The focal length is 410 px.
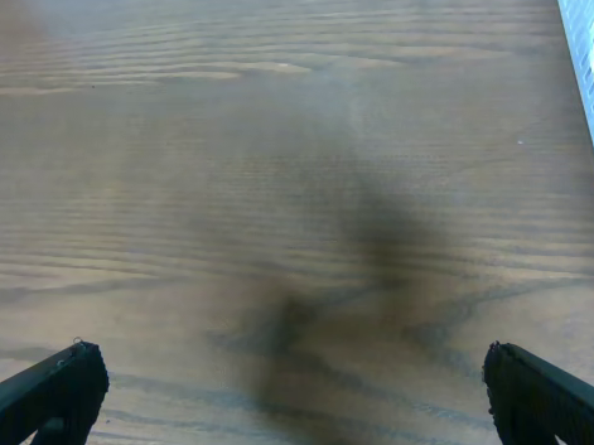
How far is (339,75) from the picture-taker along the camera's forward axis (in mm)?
336

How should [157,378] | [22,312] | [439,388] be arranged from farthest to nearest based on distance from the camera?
[22,312], [157,378], [439,388]

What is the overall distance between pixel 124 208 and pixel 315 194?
0.475 feet

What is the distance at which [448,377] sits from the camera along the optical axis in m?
0.226

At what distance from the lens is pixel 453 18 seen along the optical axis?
347 mm

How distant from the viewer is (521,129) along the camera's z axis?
0.290 m

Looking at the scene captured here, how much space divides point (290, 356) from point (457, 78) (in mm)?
241

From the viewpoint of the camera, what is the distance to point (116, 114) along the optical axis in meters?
0.352

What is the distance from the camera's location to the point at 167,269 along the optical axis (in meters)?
0.279

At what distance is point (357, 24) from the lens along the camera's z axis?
0.360m

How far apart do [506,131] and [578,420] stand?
265mm

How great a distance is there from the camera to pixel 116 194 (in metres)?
0.313

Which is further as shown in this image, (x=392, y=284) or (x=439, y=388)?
(x=392, y=284)

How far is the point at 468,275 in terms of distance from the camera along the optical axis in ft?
0.817

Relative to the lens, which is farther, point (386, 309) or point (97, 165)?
point (97, 165)

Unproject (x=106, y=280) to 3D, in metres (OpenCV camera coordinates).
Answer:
(-0.132, 0.040, 0.281)

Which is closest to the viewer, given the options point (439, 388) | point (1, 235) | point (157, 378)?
point (439, 388)

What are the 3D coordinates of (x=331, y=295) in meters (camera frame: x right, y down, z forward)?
(0.021, 0.045, 0.255)

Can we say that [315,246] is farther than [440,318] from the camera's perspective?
Yes

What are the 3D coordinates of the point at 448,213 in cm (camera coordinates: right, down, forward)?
(9.9, -0.6, 26.9)

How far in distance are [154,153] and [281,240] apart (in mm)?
133

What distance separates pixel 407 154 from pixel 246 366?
0.590 ft

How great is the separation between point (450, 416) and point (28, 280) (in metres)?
0.290
